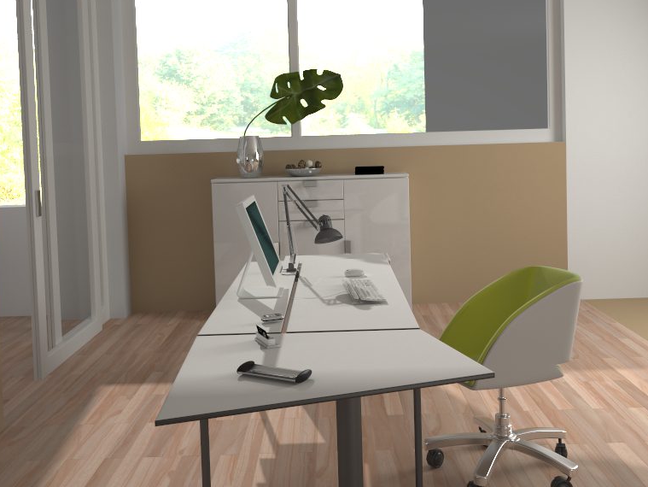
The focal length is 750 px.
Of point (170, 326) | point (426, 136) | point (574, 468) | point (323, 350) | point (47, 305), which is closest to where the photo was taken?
point (323, 350)

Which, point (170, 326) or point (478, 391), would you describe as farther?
point (170, 326)

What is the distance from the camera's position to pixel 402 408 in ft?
12.8

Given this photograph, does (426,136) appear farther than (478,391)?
Yes

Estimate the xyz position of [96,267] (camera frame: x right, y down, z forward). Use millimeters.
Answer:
(-1685, 175, 5638)

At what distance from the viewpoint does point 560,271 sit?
312cm

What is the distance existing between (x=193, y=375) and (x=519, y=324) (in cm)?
129

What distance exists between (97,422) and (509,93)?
4.10m

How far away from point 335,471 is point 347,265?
3.97ft

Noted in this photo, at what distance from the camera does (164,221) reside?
244 inches

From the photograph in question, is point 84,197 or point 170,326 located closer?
point 84,197

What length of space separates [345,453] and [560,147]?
435 cm

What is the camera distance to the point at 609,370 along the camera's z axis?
4404mm

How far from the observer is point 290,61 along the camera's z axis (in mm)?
6098

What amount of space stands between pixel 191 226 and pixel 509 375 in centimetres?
381

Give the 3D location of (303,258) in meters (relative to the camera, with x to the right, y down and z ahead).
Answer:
(-0.12, 0.09, 4.51)

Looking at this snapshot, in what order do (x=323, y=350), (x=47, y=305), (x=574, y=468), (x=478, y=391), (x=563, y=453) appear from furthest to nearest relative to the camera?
(x=47, y=305), (x=478, y=391), (x=563, y=453), (x=574, y=468), (x=323, y=350)

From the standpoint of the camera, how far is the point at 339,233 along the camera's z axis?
3.57 meters

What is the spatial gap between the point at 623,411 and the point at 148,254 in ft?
12.8

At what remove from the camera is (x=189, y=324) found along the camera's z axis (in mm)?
5843

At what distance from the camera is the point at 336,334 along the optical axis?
8.81 ft

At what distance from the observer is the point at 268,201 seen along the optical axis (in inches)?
228

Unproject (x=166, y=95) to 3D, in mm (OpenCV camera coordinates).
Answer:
(-1311, -1229, 6166)
